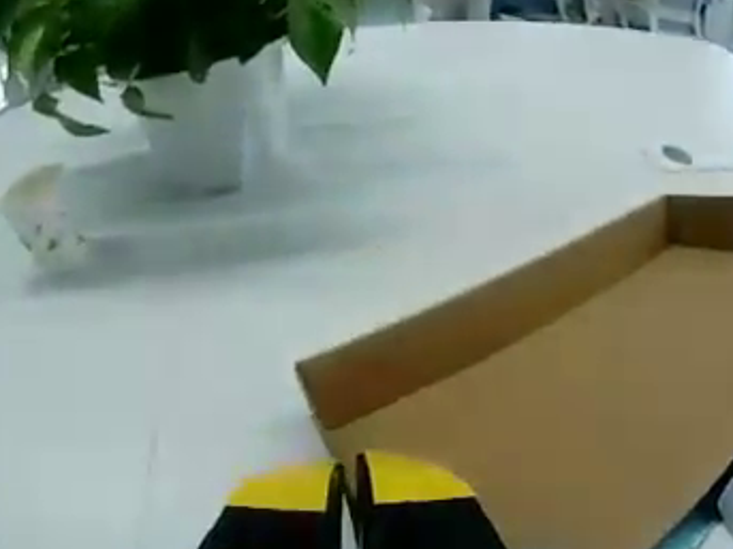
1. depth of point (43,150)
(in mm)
558 millimetres from the camera.
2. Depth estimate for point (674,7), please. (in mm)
About 2137 millimetres from the camera.
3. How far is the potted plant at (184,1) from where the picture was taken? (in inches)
It's 9.9 inches away.
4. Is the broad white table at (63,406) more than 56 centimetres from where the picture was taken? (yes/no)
no
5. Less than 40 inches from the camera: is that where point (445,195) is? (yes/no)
yes
